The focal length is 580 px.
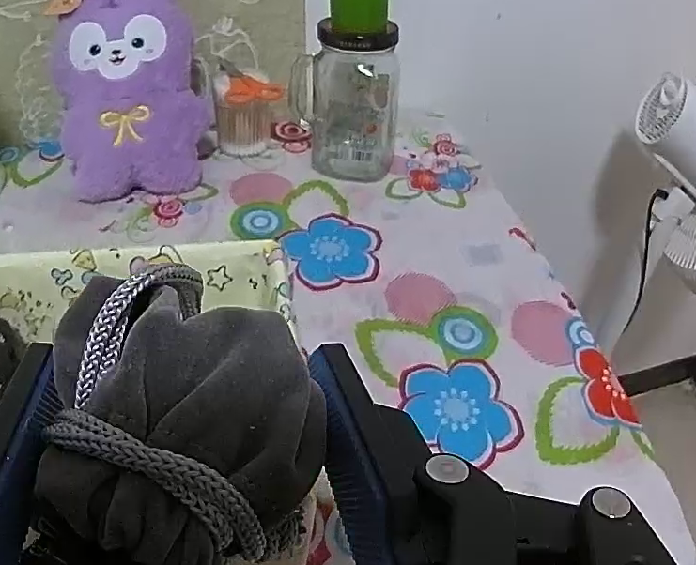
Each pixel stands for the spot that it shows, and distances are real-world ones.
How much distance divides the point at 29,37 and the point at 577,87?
0.666 metres

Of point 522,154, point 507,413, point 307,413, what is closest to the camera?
point 307,413

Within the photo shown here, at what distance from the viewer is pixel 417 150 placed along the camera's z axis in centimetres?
59.1

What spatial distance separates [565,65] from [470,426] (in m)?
0.519

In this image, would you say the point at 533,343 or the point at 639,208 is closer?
the point at 533,343

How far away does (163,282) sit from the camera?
10.5 centimetres

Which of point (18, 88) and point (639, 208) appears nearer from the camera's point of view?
point (18, 88)

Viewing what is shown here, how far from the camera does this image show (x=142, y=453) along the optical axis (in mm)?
79

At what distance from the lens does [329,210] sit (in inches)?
19.71

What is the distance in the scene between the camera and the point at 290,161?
1.834 ft

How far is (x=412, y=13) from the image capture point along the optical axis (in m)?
0.584

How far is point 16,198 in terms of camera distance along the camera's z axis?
0.486 meters

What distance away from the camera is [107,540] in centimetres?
7.5

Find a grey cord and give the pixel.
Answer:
(153, 461)

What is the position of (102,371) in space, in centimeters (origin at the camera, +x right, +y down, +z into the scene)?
(-4.2, 1.6, 9.4)

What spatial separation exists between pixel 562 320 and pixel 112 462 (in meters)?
0.389

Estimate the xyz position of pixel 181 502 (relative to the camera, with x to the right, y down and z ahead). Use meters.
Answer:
(-0.023, 0.033, 0.079)

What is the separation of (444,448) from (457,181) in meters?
0.296
